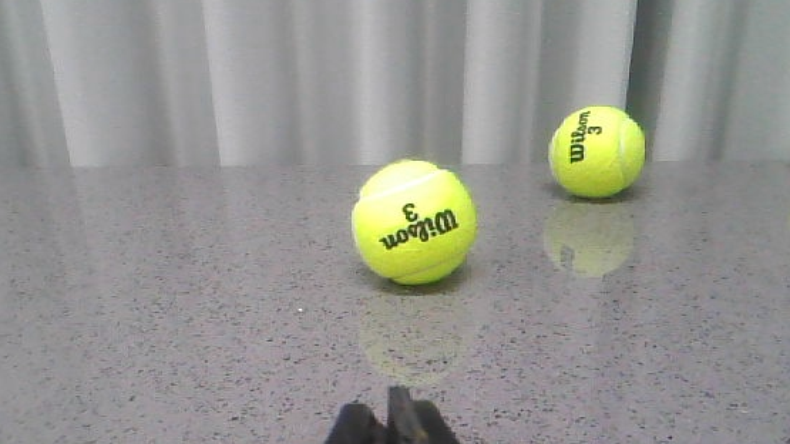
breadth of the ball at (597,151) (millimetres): 66
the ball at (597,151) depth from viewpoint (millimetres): 491
